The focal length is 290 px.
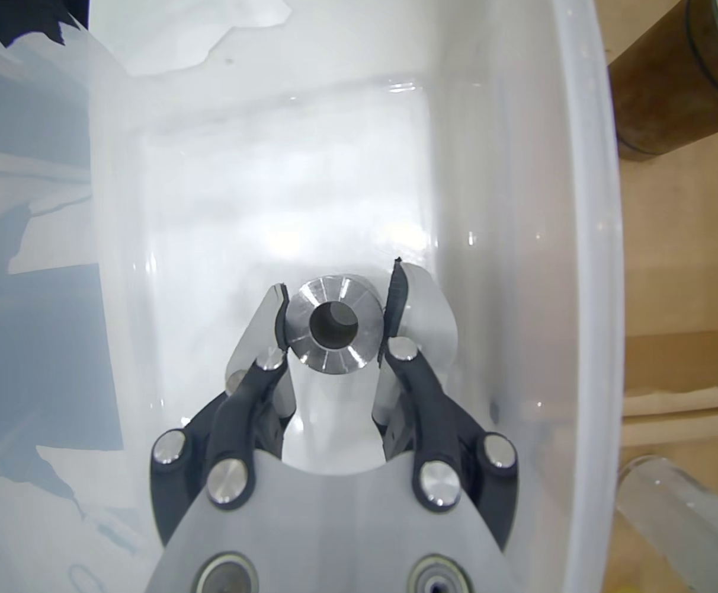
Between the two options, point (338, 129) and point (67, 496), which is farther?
point (67, 496)

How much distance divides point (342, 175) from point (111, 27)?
18.7cm

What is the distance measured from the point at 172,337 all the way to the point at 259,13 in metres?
0.198

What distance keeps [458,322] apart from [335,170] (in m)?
0.102

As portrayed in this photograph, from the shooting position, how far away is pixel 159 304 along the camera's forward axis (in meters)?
0.166

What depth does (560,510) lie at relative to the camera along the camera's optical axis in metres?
0.066

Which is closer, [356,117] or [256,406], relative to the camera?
[256,406]

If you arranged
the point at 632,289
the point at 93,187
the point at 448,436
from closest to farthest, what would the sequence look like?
the point at 448,436, the point at 632,289, the point at 93,187

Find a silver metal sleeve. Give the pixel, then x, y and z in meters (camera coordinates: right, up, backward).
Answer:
(333, 325), at (-0.011, -0.011, -0.113)

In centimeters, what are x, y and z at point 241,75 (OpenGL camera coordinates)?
(-6.7, 12.6, -14.8)

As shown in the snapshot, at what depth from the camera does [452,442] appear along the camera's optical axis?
0.221ft

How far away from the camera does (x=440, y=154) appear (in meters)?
0.140

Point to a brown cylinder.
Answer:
(669, 85)

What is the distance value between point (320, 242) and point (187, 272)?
0.273 feet

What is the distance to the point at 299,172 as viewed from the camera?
0.151m

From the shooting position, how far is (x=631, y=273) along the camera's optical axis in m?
0.138

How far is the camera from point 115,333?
17.1cm

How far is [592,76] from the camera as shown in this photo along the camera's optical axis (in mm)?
51

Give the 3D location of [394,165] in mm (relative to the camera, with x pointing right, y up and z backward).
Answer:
(18, 69, -146)
